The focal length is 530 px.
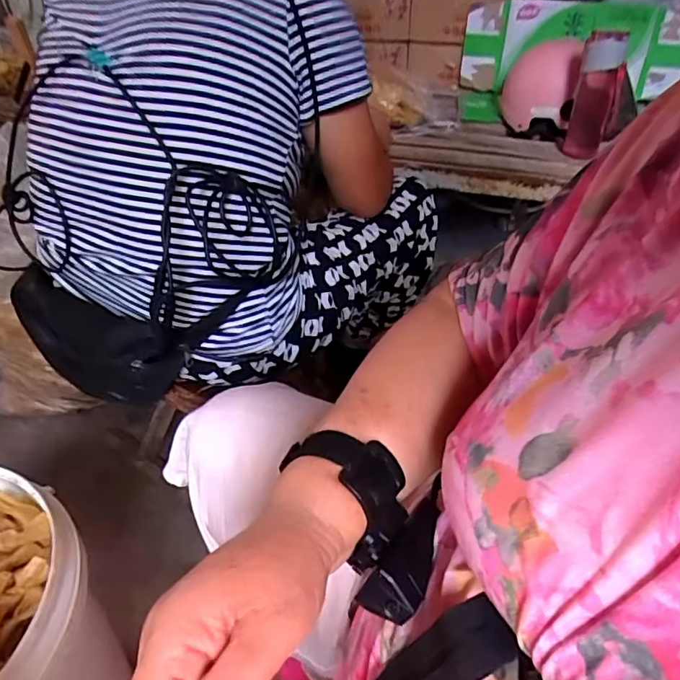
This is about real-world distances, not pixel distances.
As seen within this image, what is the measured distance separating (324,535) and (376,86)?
42.68 inches

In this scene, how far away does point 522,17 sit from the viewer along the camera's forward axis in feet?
4.59

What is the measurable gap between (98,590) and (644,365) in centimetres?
83.6

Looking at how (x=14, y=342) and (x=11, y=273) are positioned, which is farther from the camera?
(x=14, y=342)

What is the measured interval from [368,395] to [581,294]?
0.13 m

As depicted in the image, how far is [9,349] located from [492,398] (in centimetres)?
88.0

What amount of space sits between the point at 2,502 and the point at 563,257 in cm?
54.0

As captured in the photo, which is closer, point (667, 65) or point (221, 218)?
point (221, 218)

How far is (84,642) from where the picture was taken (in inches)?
26.88

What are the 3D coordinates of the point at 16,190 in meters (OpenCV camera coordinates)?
(-0.368, -0.169, 0.614)

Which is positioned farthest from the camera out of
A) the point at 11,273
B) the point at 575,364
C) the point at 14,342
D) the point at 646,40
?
the point at 646,40

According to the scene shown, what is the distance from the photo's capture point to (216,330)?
64.7 centimetres

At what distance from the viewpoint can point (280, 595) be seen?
21.8 cm

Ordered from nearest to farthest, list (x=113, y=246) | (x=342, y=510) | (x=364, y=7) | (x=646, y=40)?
(x=342, y=510), (x=113, y=246), (x=646, y=40), (x=364, y=7)

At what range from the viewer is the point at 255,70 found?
54.8 centimetres

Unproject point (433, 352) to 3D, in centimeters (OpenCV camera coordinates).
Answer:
(6.1, 0.9, 34.0)

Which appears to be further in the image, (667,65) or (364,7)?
(364,7)

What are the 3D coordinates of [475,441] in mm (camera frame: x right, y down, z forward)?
(61, 46, 235)

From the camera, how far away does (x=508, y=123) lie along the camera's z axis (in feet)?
4.11

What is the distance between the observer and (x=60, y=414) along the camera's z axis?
1029mm

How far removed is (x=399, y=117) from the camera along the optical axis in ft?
4.10

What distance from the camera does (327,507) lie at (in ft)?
0.87

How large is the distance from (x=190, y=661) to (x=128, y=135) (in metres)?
0.50
